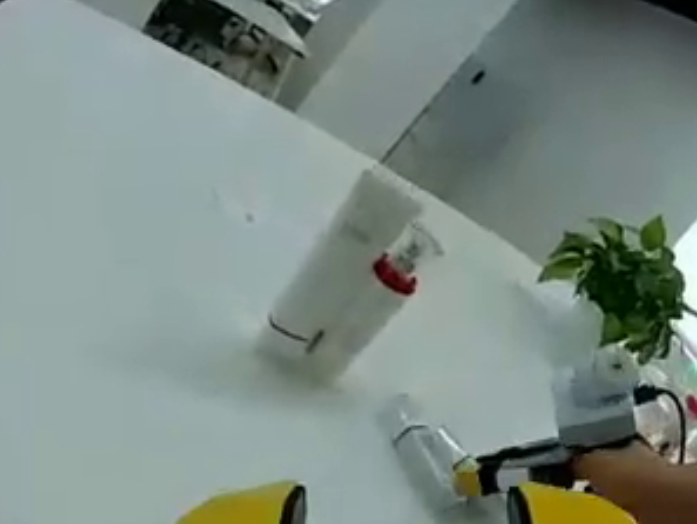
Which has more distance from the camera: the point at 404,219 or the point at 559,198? the point at 559,198
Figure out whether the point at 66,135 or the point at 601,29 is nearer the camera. the point at 66,135
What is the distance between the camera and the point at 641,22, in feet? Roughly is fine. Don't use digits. nine feet
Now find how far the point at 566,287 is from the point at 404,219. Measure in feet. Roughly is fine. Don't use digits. five feet
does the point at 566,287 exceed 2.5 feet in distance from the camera yep
